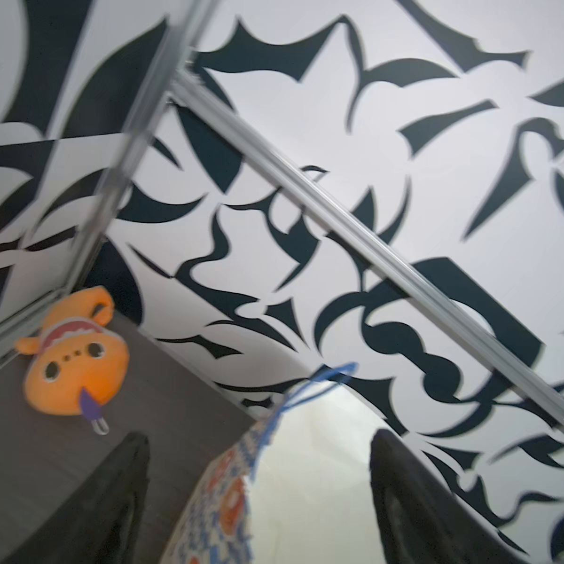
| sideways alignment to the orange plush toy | 22.3 cm left |
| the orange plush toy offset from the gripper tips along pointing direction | 24.1 cm |
